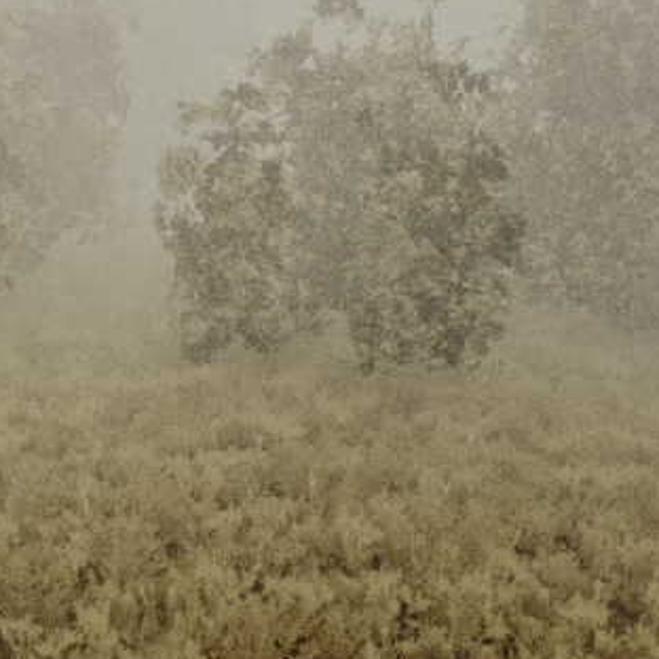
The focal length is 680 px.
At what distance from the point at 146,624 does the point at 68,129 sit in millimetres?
12581

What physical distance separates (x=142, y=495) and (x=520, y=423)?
18.8ft

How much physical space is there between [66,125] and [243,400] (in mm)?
8872

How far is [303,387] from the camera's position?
9.68 metres

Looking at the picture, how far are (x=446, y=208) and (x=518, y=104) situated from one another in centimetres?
555

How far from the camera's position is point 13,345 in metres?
9.97

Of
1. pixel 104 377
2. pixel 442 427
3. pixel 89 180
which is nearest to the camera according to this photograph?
pixel 442 427

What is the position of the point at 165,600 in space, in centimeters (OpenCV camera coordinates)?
(-136, 227, 526)

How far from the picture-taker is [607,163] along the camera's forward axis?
12171 millimetres

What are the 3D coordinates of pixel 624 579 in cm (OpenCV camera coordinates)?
(262, 231, 649)

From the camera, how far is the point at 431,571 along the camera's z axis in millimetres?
5943

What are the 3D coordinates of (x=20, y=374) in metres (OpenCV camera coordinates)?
(-4.07, 0.56, 8.36)

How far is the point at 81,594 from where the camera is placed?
5179 millimetres

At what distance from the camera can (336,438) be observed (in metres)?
8.61

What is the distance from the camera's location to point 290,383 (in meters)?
9.56

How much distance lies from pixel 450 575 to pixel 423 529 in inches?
19.4

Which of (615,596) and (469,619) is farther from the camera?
(615,596)

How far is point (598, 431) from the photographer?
8657 millimetres

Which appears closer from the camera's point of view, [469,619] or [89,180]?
[469,619]

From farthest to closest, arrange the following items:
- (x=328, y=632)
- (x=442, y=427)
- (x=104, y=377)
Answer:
(x=104, y=377) → (x=442, y=427) → (x=328, y=632)

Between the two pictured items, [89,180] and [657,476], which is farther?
[89,180]

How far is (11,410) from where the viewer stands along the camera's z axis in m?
7.42

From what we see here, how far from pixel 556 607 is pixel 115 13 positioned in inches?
739
